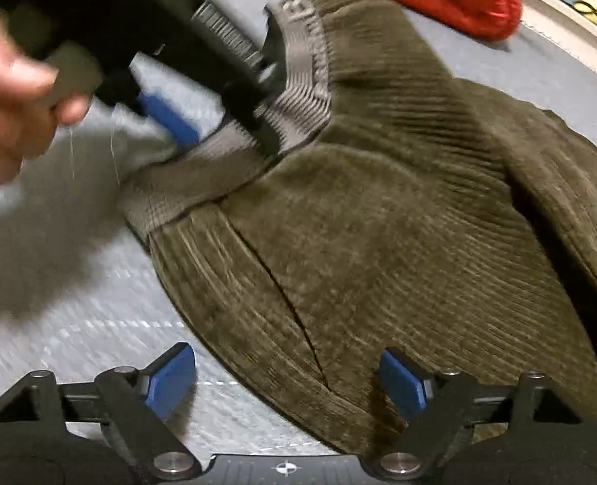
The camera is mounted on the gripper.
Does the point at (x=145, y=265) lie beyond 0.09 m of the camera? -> Yes
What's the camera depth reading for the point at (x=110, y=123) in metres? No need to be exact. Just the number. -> 0.28
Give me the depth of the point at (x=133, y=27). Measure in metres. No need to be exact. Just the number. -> 0.13
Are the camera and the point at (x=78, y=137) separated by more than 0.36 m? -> No
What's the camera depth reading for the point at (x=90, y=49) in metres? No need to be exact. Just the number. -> 0.14
